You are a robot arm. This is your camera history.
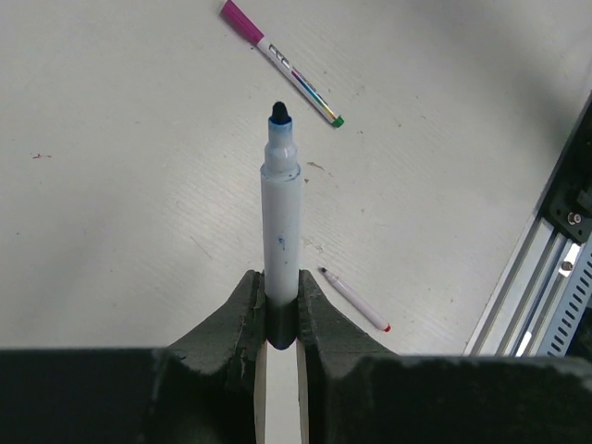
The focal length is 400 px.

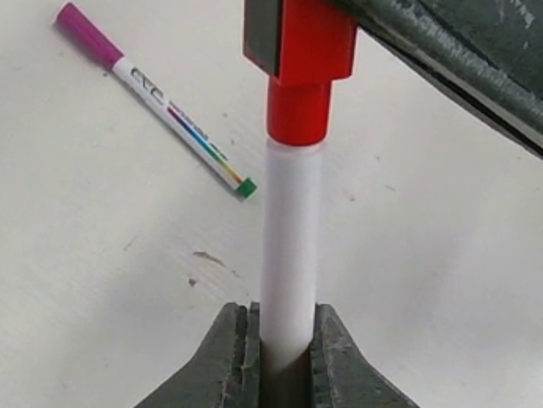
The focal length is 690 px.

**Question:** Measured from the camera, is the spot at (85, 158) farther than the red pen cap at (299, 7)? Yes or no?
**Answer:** Yes

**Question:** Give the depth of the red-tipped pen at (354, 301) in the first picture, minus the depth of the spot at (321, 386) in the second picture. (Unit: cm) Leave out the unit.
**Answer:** 25.9

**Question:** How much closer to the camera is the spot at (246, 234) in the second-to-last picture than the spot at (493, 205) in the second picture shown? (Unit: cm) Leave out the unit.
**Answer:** 11.1

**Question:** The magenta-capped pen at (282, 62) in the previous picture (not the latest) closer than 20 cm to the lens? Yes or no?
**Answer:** No

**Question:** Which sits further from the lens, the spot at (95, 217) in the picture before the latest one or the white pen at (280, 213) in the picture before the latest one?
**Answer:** spot at (95, 217) in the picture before the latest one

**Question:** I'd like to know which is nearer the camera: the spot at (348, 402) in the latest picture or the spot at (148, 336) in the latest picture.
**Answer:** spot at (348, 402) in the latest picture

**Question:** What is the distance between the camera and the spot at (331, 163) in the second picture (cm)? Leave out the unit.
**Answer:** 40.4

